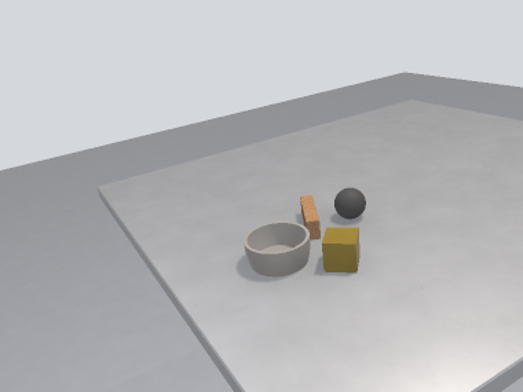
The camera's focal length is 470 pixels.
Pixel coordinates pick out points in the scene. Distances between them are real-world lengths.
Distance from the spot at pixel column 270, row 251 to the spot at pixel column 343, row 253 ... 12.9 centimeters
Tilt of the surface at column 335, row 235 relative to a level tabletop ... 0 degrees
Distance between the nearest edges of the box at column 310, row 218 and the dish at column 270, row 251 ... 2.1 centimeters
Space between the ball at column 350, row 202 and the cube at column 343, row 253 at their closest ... 9.6 centimeters
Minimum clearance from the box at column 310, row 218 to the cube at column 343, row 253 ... 5.1 centimeters
